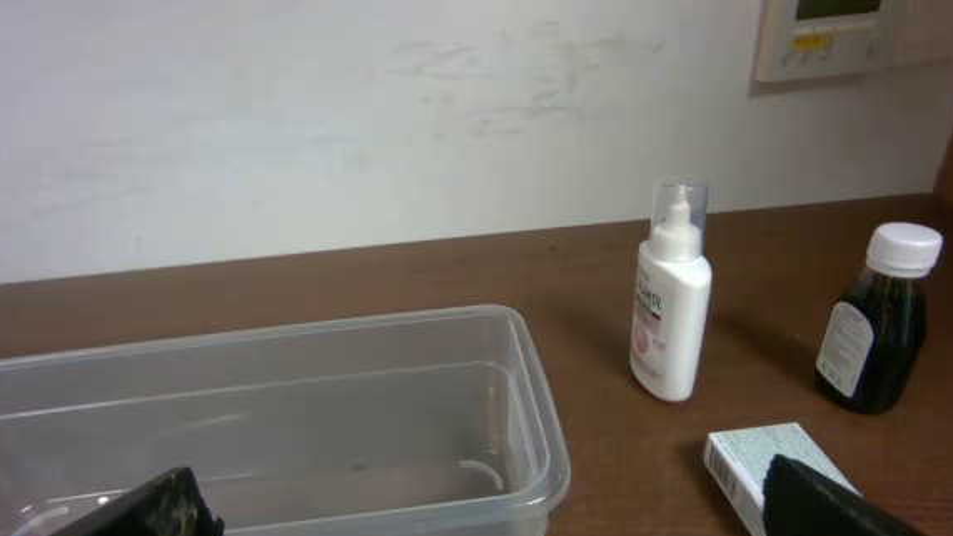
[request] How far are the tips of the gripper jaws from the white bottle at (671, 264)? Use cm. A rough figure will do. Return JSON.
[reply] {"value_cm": 26}
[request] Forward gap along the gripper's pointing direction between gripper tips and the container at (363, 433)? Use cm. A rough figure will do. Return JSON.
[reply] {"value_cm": 18}
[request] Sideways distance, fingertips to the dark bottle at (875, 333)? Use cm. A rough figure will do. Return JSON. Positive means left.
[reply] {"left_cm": -24}
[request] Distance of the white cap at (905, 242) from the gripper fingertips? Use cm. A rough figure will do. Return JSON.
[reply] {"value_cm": 31}
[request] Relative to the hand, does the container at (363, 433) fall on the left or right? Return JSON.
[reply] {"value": "left"}
